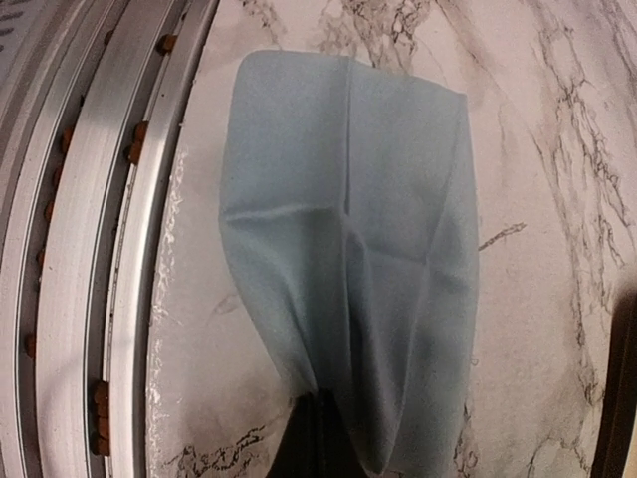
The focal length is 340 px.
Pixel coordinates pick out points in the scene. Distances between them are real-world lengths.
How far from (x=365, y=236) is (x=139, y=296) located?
0.073 m

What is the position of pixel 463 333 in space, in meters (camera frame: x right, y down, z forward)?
(0.053, 0.034, 0.109)

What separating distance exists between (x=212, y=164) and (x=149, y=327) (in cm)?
5.3

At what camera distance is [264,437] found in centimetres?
9.2

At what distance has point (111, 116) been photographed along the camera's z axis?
103 millimetres

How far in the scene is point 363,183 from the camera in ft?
0.362

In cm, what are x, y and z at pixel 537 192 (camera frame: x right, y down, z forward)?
(9.9, -1.9, 12.7)

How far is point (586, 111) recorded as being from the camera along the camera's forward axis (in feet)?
0.487

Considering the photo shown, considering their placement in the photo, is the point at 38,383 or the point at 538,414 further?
the point at 538,414

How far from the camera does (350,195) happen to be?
4.29 inches

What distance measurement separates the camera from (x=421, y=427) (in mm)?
101

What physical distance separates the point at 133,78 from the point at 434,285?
130 millimetres

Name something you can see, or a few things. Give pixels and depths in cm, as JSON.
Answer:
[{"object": "light blue cloth", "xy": [348, 250], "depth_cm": 10.6}, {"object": "metal rail", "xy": [91, 250], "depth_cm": 9.4}]

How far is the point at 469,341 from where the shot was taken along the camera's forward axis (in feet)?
0.357

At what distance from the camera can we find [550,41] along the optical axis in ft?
0.507

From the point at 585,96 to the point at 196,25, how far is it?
0.217 m

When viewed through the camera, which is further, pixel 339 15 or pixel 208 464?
pixel 339 15

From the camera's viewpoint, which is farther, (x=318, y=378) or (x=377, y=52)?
(x=377, y=52)
